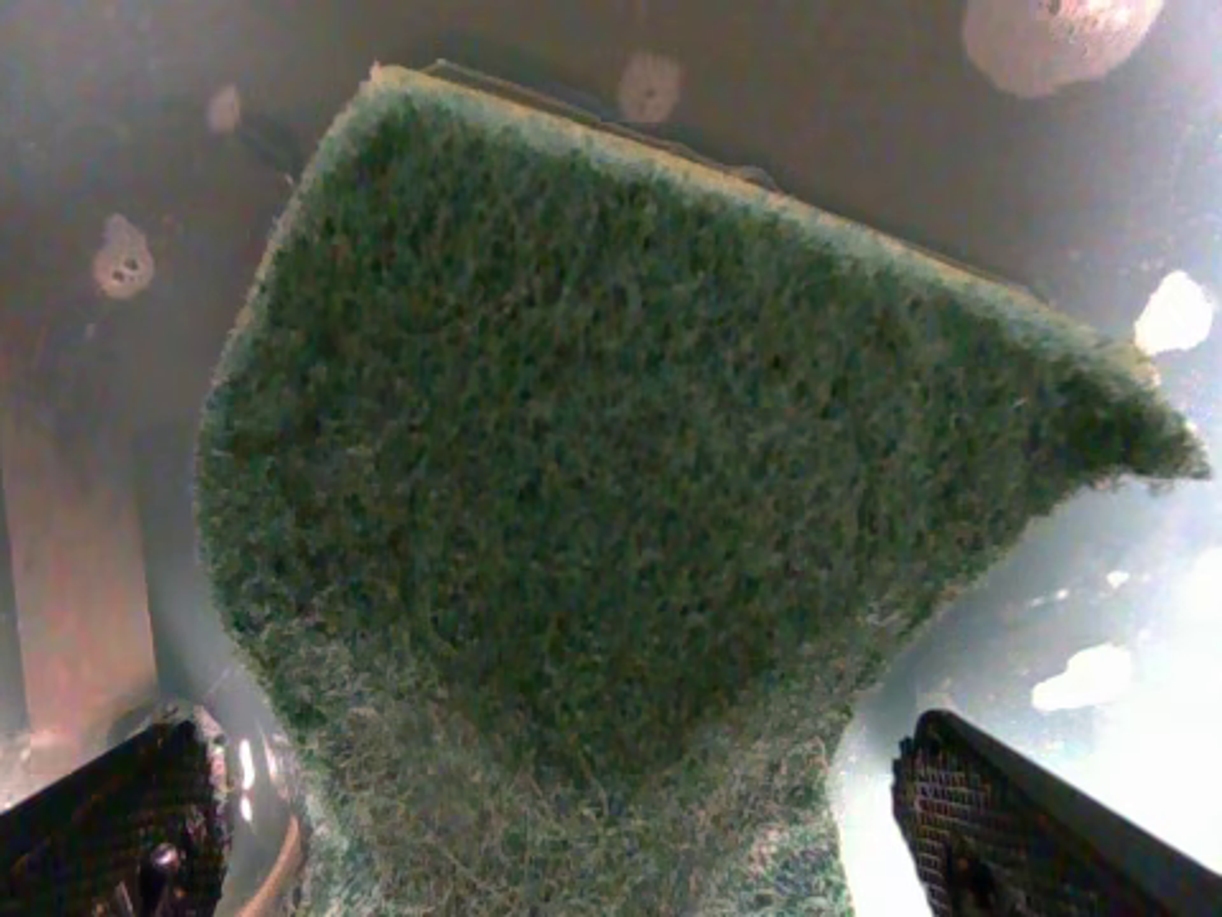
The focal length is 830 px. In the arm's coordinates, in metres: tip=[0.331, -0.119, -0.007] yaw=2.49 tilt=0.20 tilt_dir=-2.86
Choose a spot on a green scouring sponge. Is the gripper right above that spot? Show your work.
Green scouring sponge: at (795, 434)
Going straight down, the gripper lands at: (559, 753)
Offset right in the picture ≈ 0.022 m
Offset up in the picture ≈ 0.039 m
Picture right, in the arm's axes = (cos(yaw), sin(yaw)) = (cos(2.49), sin(2.49)) = (-0.795, 0.606)
Picture up, in the arm's axes = (-sin(yaw), cos(yaw)) = (-0.606, -0.795)
Move = offset right × picture right + offset up × picture up = 0.022 × (-0.795, 0.606) + 0.039 × (-0.606, -0.795) = (-0.041, -0.018) m
Goal = tip + move = (0.331, -0.119) + (-0.041, -0.018) = (0.290, -0.137) m
Distance to move = √((-0.041)² + (-0.018)²) = 0.045 m
Lined up (within 0.02 m)? 0.045 ≥ 0.02, so no
